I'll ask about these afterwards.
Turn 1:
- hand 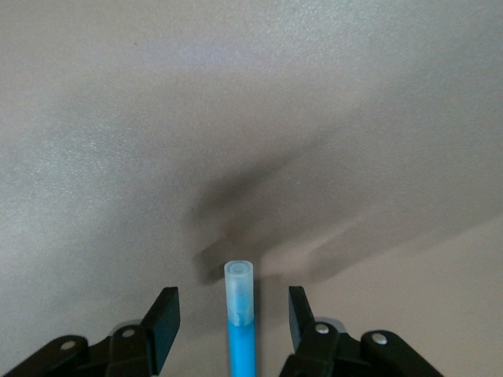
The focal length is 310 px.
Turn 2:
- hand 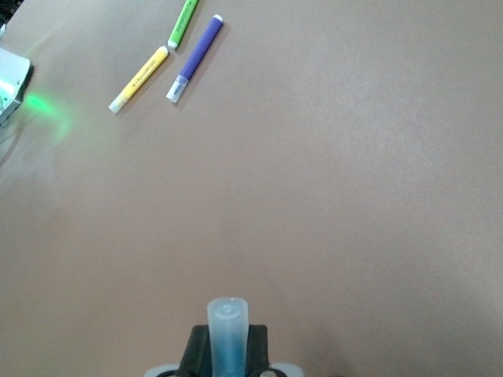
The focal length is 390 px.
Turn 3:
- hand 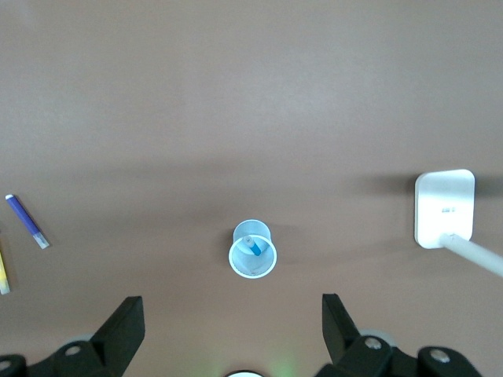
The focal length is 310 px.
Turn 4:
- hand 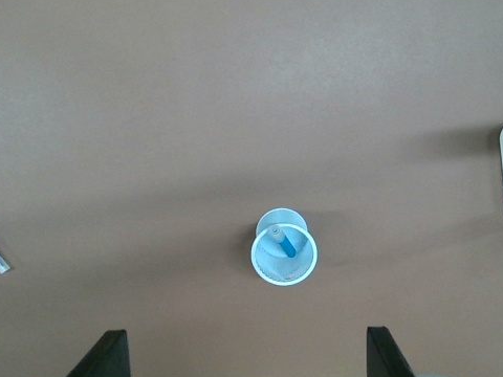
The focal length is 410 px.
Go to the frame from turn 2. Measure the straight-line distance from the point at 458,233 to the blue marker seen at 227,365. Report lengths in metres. Approximately 0.184 meters
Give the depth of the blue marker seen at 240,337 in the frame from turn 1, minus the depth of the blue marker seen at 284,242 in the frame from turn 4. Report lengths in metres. -0.459 meters
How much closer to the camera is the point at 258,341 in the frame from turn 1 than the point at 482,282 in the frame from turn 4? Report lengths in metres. 0.450 meters
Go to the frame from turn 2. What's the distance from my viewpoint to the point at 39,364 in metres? Approximately 0.489 meters
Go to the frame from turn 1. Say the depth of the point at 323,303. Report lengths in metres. Approximately 0.179 meters
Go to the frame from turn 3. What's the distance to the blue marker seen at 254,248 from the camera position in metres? Approximately 0.666 meters
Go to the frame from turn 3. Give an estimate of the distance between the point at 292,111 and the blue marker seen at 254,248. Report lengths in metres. Approximately 0.302 meters
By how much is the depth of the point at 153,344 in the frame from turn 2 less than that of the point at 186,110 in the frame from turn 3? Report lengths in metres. 0.227 meters
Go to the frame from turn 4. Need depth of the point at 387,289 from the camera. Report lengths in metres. Approximately 0.652 meters
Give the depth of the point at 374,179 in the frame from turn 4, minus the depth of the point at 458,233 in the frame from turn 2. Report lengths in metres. 0.367 meters
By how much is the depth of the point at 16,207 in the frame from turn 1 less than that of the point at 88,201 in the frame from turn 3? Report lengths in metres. 0.490 meters
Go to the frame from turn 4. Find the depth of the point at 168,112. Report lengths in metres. Approximately 0.624 meters
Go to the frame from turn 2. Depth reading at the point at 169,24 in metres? Approximately 0.649 meters
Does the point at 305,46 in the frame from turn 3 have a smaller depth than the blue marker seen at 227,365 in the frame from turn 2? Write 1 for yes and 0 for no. 0
